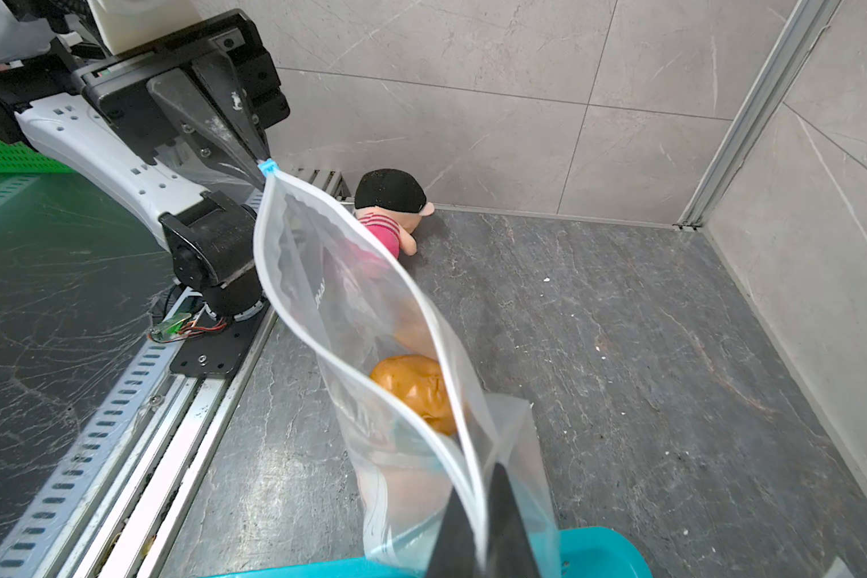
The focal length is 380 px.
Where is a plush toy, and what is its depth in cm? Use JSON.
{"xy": [392, 204], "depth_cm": 57.8}
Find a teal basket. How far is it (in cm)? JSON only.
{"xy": [606, 572], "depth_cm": 27.8}
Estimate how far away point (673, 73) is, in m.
0.62
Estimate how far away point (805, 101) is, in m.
0.58
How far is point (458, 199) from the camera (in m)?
0.78
